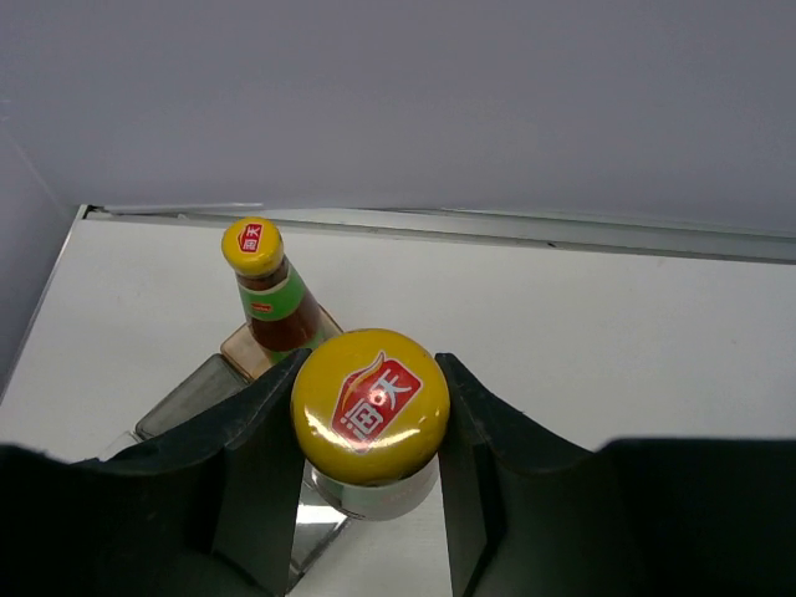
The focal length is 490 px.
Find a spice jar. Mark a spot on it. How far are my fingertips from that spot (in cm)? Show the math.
Where the fingertips would meet: at (374, 361), depth ≈ 14.9 cm
Spice jar: at (282, 311), depth ≈ 30.4 cm
Forward = object depth - fingertip depth = 30.4 - 14.9 = 15.5 cm
Right of the fingertips ≈ -6.3 cm
Down from the fingertips ≈ -1.4 cm
Total distance = √(forward² + right² + down²) = √(15.5² + (-6.3)² + (-1.4)²) = 16.8 cm
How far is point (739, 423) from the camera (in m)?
0.41
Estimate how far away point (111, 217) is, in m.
0.52
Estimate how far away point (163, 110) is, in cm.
41.4
